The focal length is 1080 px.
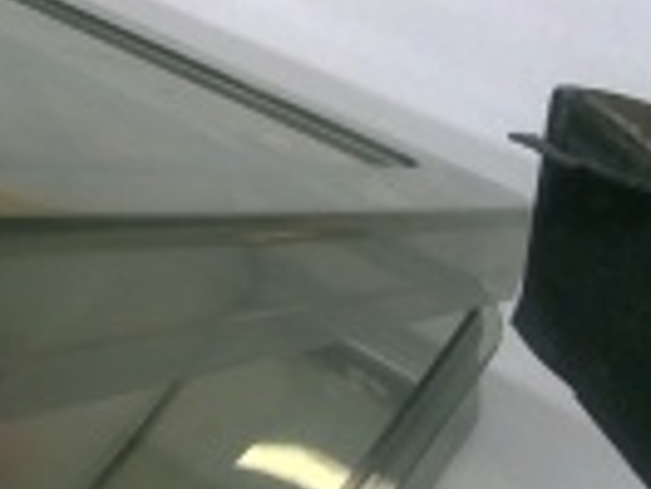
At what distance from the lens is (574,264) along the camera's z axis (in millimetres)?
91

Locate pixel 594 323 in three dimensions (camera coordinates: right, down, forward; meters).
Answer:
(0.021, 0.006, 0.090)

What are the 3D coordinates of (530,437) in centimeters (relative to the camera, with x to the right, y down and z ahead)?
(3.1, 3.0, 17.9)

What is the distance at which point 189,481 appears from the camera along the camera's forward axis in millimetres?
181

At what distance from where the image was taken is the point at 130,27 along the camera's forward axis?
236mm

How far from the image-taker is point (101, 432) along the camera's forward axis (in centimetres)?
18.4

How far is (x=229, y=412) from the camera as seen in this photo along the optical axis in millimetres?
187

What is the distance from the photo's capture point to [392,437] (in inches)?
5.62

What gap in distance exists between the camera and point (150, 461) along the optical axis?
18.4 centimetres

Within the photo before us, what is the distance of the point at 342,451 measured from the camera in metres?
0.180

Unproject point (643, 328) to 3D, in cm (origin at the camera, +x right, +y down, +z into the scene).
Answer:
(2.3, 0.6, 8.5)

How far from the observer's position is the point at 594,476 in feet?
0.573
